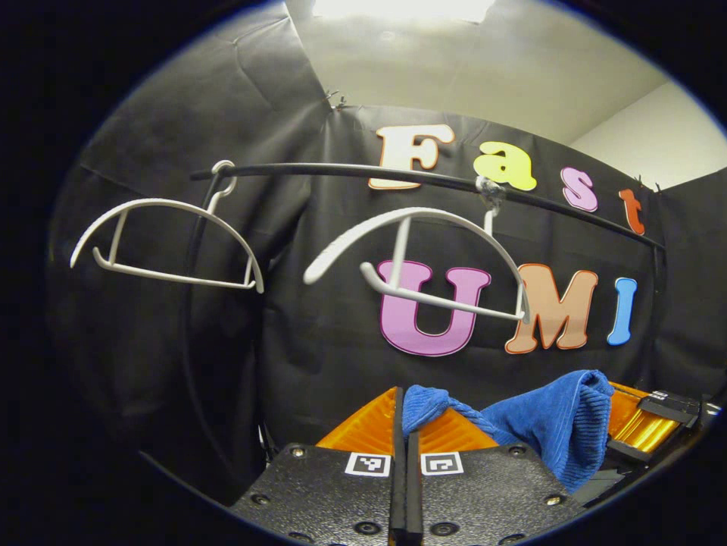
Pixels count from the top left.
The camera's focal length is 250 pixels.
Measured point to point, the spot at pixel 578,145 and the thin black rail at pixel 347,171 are two hundred thirty-nine centimetres apart.
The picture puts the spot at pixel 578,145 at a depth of one hundred eighteen centimetres.
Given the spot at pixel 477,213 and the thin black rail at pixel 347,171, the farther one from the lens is the spot at pixel 477,213.
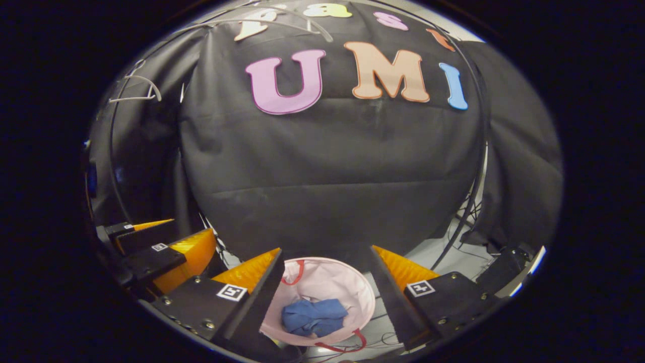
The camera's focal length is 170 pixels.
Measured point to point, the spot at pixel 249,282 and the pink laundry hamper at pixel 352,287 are forty-three centimetres apart.
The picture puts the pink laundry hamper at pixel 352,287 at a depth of thirty-eight centimetres.
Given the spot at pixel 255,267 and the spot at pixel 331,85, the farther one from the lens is the spot at pixel 331,85.
